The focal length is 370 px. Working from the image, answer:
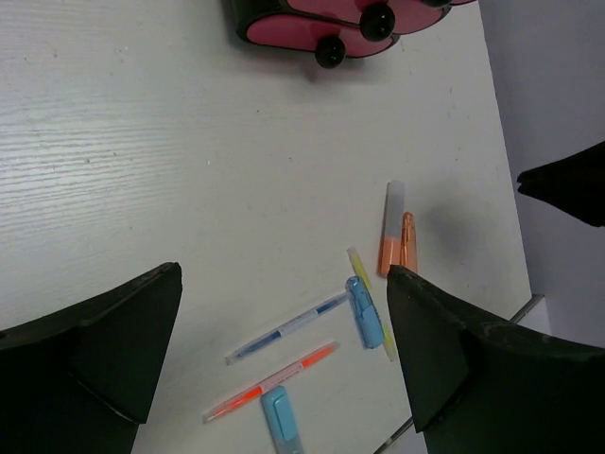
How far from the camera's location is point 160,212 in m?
0.288

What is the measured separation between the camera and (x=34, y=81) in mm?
242

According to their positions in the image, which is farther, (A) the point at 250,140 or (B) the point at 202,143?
(A) the point at 250,140

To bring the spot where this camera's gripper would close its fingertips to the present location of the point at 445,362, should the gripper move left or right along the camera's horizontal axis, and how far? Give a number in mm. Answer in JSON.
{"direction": "right", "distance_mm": 42}

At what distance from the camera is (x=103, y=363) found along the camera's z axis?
3.60 inches

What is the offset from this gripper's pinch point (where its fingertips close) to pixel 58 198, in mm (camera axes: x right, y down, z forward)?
(-154, -39, 97)

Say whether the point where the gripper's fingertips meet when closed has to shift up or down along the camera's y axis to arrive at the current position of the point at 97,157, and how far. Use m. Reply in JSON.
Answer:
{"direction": "up", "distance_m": 0.069}

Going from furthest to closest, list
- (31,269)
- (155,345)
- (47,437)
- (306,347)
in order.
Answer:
(306,347), (31,269), (155,345), (47,437)

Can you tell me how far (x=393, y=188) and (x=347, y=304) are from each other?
0.158 metres

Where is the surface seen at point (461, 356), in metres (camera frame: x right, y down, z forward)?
(0.037, 0.028, 0.081)

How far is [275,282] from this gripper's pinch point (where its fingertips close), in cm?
20.4

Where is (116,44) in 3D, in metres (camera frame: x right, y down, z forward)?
(-0.134, -0.139, 0.275)

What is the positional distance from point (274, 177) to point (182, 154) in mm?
91

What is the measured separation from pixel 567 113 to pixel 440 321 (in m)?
0.740

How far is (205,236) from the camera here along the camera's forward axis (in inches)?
12.20

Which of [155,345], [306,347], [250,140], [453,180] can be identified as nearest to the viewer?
[155,345]

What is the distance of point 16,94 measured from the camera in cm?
23.6

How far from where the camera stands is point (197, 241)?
12.02 inches

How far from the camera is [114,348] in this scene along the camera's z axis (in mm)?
97

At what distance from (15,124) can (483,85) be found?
27.12 inches

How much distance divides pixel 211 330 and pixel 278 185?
146mm

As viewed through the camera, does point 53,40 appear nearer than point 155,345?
No

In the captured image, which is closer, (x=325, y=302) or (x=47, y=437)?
(x=47, y=437)

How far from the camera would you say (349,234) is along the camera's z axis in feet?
1.365

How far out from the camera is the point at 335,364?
1.278 ft

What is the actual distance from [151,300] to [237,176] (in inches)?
8.81

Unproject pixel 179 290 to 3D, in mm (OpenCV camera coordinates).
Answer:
(-47, 24, 148)
